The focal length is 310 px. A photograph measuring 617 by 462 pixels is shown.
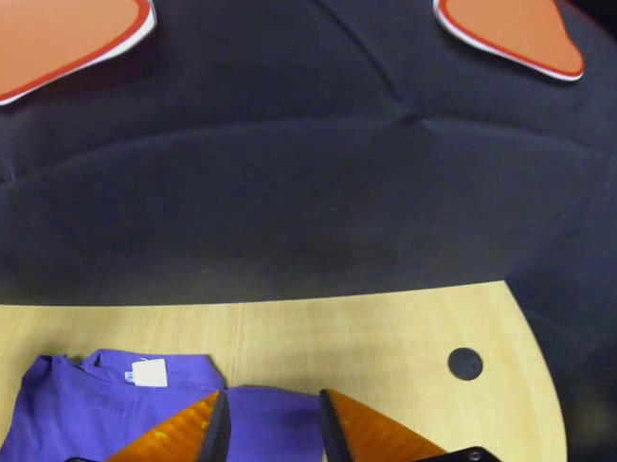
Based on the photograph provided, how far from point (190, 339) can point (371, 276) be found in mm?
260

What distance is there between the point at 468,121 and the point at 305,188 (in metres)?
0.147

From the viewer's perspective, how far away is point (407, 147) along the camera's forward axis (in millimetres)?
216

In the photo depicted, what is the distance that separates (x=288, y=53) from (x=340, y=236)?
20.0 cm

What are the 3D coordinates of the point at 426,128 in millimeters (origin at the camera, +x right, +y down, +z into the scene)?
(88, -88, 201)

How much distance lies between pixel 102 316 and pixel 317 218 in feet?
1.297

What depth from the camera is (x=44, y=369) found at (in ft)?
0.878

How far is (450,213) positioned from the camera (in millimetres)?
284

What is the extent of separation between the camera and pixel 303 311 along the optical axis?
1.345 feet

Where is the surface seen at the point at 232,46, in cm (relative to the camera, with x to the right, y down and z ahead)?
(-3.7, -12.3, 14.1)

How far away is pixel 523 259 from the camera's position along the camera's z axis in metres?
0.374

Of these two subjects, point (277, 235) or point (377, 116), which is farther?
point (277, 235)

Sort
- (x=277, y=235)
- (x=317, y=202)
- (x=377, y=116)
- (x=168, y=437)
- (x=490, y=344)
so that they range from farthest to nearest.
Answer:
1. (x=490, y=344)
2. (x=277, y=235)
3. (x=317, y=202)
4. (x=377, y=116)
5. (x=168, y=437)

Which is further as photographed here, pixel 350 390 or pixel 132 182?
pixel 350 390

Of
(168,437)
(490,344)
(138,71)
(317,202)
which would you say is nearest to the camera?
(168,437)

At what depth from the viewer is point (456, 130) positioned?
0.202 meters

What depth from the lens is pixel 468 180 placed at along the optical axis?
0.809ft

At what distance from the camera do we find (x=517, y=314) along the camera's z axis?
0.386m

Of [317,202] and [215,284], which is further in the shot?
[215,284]

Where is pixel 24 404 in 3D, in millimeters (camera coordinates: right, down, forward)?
(-398, 264, 213)

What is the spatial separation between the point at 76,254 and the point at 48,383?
9.23 inches

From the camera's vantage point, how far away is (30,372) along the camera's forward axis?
0.837 ft

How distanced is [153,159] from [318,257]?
205 millimetres
